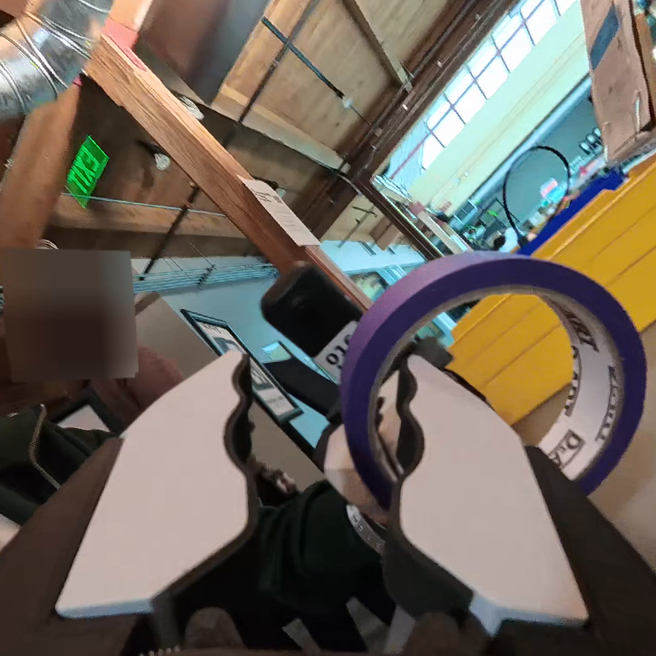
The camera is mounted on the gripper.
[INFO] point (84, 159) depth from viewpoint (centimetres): 275.8
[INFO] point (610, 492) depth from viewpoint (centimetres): 23.4
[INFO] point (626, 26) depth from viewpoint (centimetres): 100.5
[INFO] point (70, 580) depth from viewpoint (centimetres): 6.0
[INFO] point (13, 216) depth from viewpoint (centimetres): 264.7
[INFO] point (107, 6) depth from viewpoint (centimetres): 193.4
